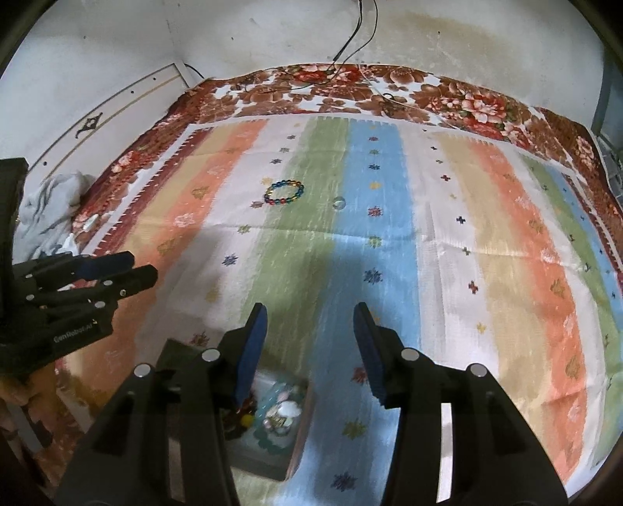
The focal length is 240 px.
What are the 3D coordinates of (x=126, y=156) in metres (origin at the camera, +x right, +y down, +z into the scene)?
(-0.644, -0.329, 0.596)

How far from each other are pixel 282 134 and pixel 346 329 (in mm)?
480

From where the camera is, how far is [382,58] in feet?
2.289

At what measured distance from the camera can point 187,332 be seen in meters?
0.253

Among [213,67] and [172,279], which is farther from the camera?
[213,67]

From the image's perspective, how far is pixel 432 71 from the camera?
667 millimetres

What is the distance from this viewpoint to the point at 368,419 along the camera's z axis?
0.184 metres

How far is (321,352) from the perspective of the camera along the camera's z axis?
0.770ft

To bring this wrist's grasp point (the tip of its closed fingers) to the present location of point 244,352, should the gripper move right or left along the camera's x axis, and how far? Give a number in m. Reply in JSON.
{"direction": "left", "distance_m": 0.027}

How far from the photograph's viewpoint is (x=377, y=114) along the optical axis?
578 mm

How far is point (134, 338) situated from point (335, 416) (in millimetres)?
271

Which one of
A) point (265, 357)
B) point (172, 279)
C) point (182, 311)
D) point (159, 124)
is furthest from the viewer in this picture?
point (159, 124)

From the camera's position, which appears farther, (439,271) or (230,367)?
(439,271)

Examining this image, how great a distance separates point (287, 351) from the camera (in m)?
0.238

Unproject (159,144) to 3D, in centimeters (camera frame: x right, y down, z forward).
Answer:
(-50.8, -35.6, 61.6)

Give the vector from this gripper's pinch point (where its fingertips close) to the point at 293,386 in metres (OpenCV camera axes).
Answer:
(-0.020, 0.099, 0.083)

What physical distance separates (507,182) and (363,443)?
1.817 feet

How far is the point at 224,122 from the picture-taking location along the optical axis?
0.638 m

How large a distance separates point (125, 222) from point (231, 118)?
458 millimetres

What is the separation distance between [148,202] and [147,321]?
0.302 m

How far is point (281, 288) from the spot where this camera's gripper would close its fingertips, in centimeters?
16.1

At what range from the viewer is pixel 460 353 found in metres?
0.211

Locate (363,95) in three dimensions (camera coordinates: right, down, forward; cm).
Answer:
(17.0, -51.7, 65.9)

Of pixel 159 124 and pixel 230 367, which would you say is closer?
pixel 230 367

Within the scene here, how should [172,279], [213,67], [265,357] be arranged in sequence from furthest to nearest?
[213,67], [172,279], [265,357]

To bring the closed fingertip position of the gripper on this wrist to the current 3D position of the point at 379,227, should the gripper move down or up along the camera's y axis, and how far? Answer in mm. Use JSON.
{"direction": "up", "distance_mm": 70}

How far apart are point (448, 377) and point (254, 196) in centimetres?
39.0
